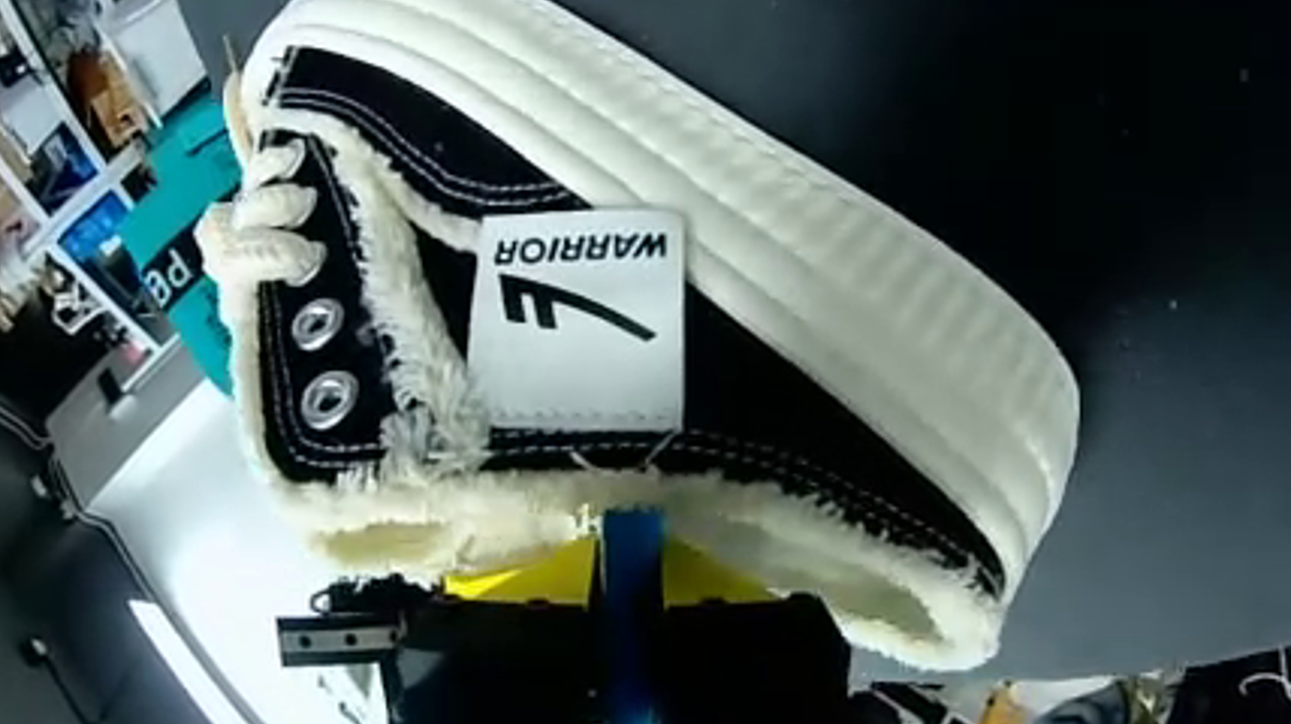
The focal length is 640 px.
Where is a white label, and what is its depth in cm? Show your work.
Location: (577, 348)
Endpoints: (576, 212), (576, 429)
Span in the image = 429 − 212 = 217 px
Real span ≈ 3.4 cm
Depth = focal length × real span ÷ span in the image = 640 × 3.4 ÷ 217 = 10.0 cm
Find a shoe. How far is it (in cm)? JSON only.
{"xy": [858, 429], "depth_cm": 8.3}
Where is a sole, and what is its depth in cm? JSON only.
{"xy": [870, 309], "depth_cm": 8.9}
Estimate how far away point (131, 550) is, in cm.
245.9
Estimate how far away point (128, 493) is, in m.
2.612
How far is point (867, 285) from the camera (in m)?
0.091
